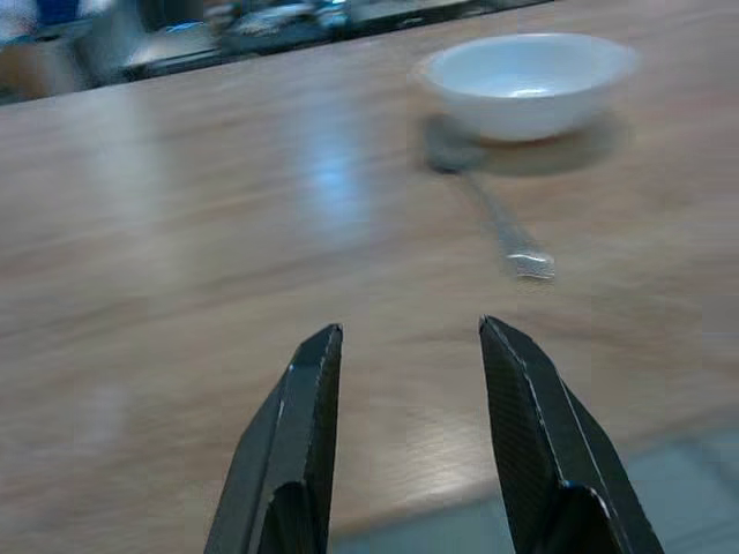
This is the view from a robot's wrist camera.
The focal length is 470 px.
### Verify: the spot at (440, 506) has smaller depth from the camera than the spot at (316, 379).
no

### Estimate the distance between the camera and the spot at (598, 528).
roughly 5.7 cm

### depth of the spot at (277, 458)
roughly 6.1 cm

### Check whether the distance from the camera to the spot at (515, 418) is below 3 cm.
no

